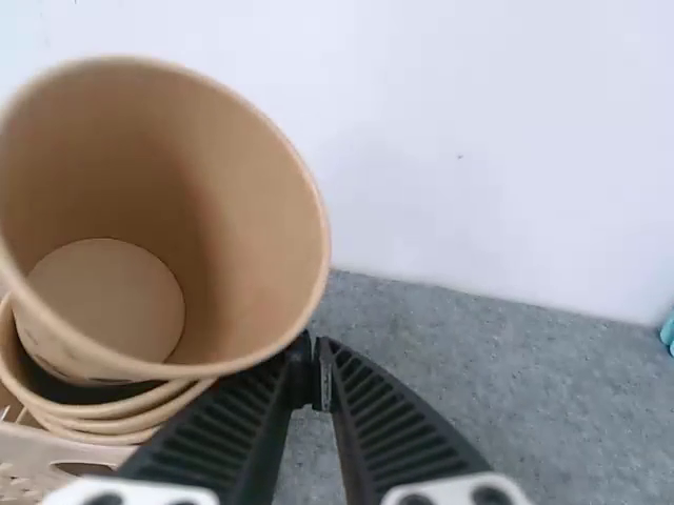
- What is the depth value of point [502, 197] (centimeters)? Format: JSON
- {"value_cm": 38.3}
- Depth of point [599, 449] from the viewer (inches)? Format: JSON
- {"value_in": 13.0}
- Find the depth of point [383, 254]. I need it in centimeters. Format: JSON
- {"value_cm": 42.7}
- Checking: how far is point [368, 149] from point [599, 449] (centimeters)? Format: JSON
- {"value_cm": 26.8}
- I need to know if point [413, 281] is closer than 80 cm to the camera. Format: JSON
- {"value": true}
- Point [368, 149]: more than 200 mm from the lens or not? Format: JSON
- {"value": true}
